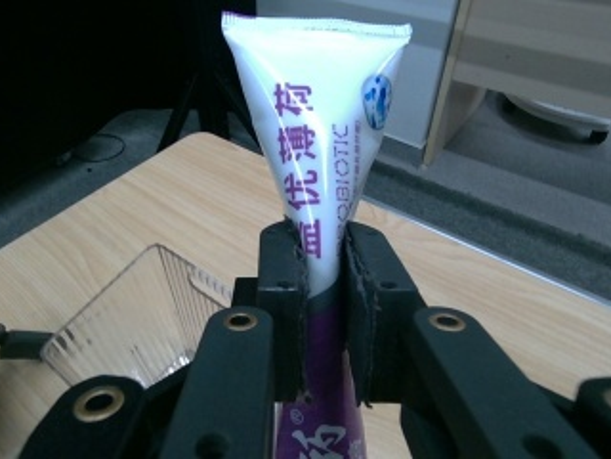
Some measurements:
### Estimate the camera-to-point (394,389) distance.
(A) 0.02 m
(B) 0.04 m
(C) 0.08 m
(C) 0.08 m

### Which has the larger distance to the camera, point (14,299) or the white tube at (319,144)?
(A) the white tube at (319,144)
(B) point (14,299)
(B) point (14,299)

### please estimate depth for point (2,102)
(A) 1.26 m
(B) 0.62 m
(A) 1.26 m

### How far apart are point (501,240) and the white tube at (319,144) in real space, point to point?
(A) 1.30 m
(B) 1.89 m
(A) 1.30 m

